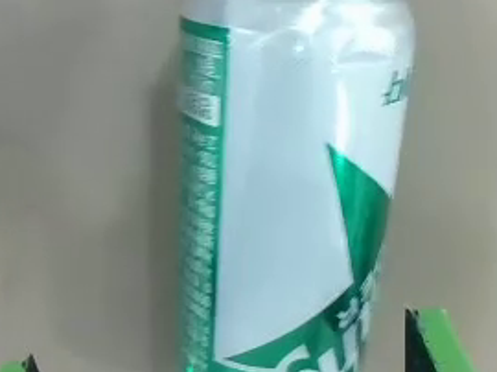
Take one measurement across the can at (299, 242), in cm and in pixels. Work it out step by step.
Physical span ≈ 4.8 cm
Opposite edges: (179, 238), (381, 246)
Span in pixels = √((381 - 179)² + (246 - 238)²) = 202 px
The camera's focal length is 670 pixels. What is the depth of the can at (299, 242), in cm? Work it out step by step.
Distance from the camera = focal length · physical span / span in pixels = 670 · 4.8 / 202 = 15.9 cm
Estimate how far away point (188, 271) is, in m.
0.160
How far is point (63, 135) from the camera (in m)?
0.191
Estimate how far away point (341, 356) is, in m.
0.159
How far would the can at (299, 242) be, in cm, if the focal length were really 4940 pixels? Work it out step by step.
Distance from the camera = focal length · physical span / span in pixels = 4940 · 4.8 / 202 = 117.4 cm
